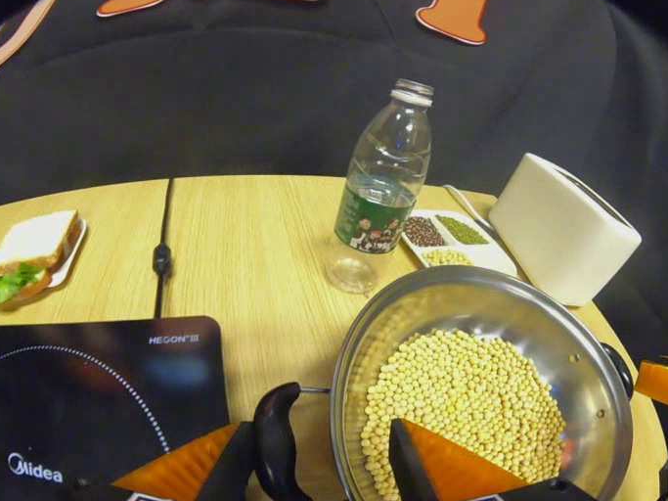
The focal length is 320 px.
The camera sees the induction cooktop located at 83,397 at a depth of 12.6 cm.
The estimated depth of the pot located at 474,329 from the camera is 26.2 cm.
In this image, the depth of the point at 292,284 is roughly 31.5 cm.
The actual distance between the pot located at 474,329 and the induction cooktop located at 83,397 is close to 31.9 cm.
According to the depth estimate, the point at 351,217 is 26.6 cm from the camera.
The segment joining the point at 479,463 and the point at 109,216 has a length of 48.3 cm.
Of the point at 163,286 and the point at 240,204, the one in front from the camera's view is the point at 163,286.
